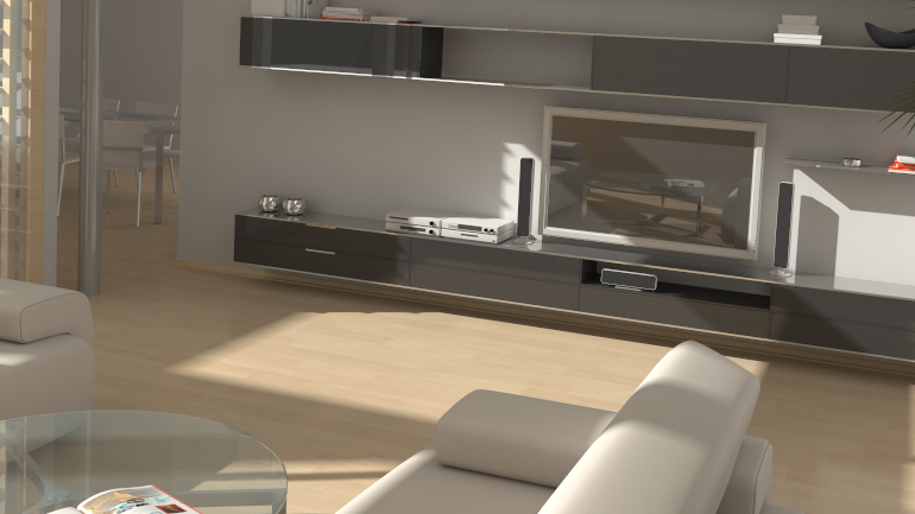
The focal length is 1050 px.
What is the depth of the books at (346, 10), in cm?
621.5
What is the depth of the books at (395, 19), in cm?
611.6
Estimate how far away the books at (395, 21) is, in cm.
612.6
